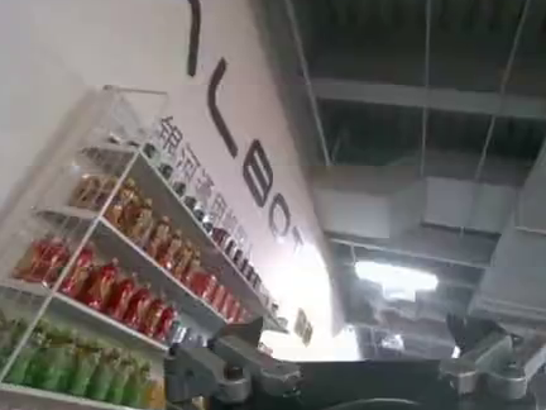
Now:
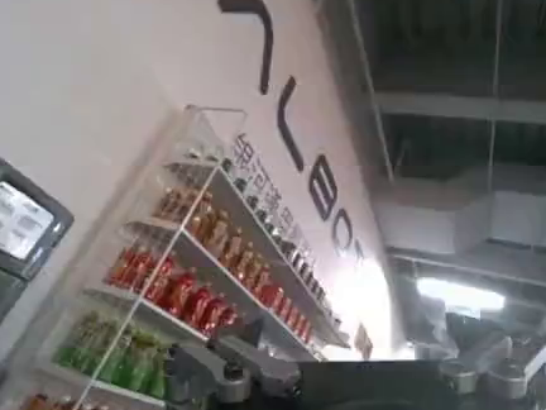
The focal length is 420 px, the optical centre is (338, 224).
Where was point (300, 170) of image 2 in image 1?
[233, 155]
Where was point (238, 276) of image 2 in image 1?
[166, 265]
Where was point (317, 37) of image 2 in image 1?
[249, 18]
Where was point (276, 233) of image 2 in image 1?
[206, 220]
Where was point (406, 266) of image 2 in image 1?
[344, 250]
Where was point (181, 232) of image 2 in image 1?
[99, 221]
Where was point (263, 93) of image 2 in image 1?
[191, 75]
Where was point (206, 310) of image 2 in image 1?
[132, 302]
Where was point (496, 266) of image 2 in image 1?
[429, 249]
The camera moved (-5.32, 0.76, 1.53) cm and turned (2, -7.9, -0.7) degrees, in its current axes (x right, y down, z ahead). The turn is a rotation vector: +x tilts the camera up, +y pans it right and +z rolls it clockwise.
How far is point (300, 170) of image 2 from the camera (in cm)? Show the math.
Match in image 1: (233, 155)
Lens distortion: small
Corrected for the turn = (233, 155) rotated by (-2, 7.9, 0.7) degrees = (294, 171)
Parallax in x = 294 − 300 = -6 px, too small to triangulate
Depth ≈ 337.0 cm
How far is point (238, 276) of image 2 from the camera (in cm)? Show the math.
Match in image 1: (166, 265)
Lens distortion: small
Corrected for the turn = (166, 265) rotated by (-2, 7.9, 0.7) degrees = (229, 276)
Parallax in x = 229 − 238 = -9 px, too small to triangulate
Depth ≈ 219.4 cm
